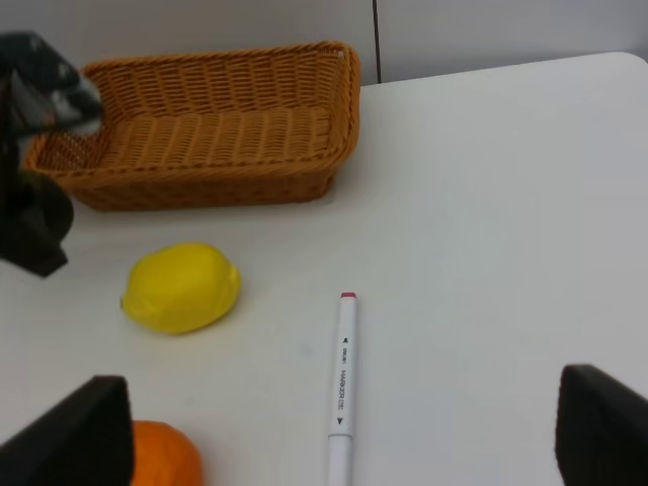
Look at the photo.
How long do you think the light basket is? Tell me briefly.

I'd guess 12.0 in.

I want to know how far the lemon is from the camera. Tell me briefly.

Somewhere near 17.1 in.

For this image, determine the depth of the light basket. Tell me briefly.

The light basket sits about 19.9 in away.

